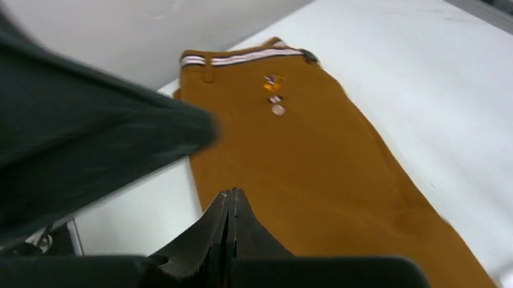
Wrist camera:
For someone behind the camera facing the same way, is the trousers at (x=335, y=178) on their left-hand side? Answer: no
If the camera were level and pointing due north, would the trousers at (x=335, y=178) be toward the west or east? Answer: east
